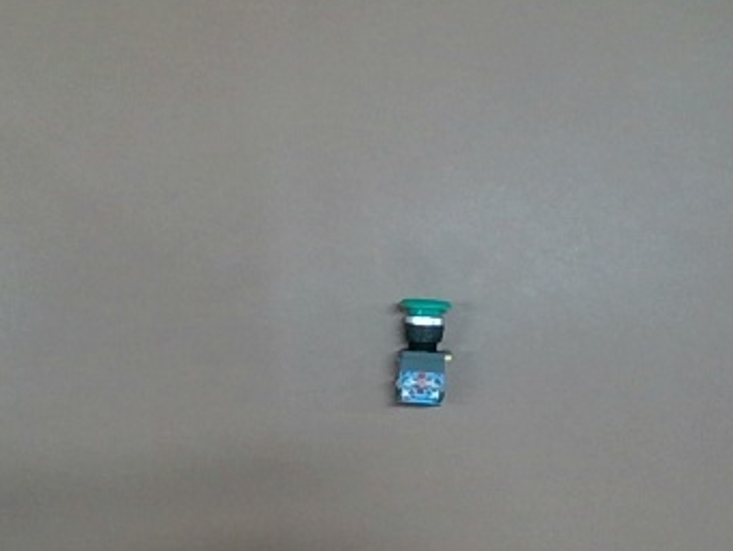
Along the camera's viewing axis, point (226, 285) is sixty-five centimetres out.
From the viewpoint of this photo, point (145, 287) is sixty-five centimetres away.
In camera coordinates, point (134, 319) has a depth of sixty-four centimetres.
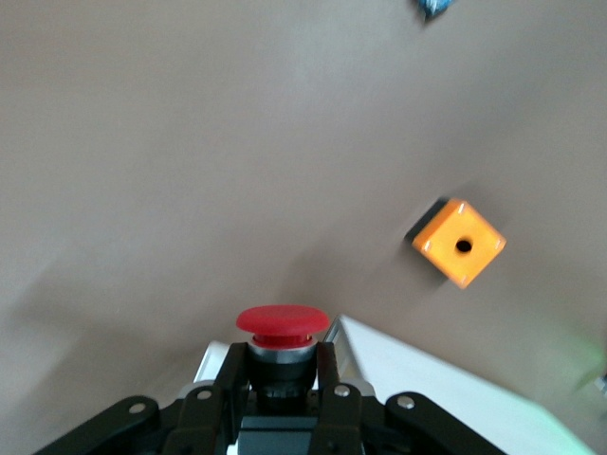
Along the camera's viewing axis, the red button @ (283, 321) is fifteen centimetres out.
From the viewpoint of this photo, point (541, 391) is fifty-six centimetres away.
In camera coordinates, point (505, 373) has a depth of fifty-five centimetres.
